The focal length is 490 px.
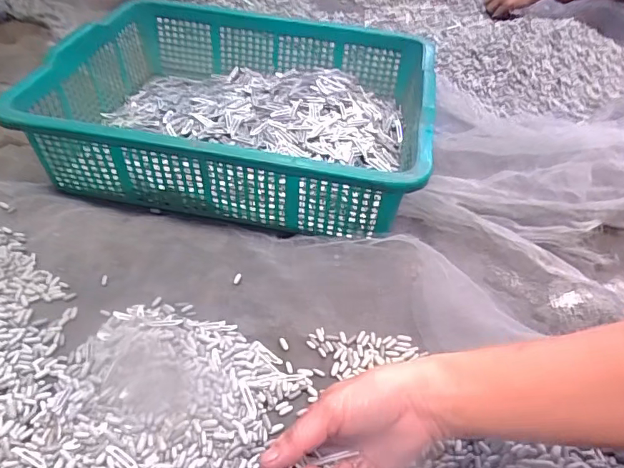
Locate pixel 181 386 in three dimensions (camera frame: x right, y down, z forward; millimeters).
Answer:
(-110, 129, 412)

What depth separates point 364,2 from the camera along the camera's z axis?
1173 mm

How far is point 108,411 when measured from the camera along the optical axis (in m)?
0.40

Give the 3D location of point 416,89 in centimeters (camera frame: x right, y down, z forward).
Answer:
(14.8, -20.4, 70.5)

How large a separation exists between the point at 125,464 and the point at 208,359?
0.10m

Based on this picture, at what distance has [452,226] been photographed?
23.47 inches

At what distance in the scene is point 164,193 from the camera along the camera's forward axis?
581 millimetres

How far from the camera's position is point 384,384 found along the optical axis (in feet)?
1.05

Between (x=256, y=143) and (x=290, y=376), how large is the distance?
313mm

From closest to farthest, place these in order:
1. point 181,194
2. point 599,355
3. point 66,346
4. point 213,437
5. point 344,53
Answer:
point 599,355 → point 213,437 → point 66,346 → point 181,194 → point 344,53

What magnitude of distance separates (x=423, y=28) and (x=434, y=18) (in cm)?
6.8

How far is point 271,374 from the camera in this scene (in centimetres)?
44.4

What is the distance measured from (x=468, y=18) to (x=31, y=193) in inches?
38.17

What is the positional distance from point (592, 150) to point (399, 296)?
0.37 meters

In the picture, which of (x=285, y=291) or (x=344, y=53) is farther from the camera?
(x=344, y=53)

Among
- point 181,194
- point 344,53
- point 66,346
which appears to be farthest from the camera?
point 344,53

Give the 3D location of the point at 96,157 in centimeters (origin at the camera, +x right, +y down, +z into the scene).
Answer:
(-24.5, -8.7, 56.1)

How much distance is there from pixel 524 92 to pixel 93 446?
0.79 meters

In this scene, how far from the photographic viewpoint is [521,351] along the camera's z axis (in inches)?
12.17

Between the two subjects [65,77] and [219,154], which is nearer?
[219,154]

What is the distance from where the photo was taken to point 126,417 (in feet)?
1.32

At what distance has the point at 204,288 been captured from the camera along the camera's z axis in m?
0.53

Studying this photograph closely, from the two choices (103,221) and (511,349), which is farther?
(103,221)
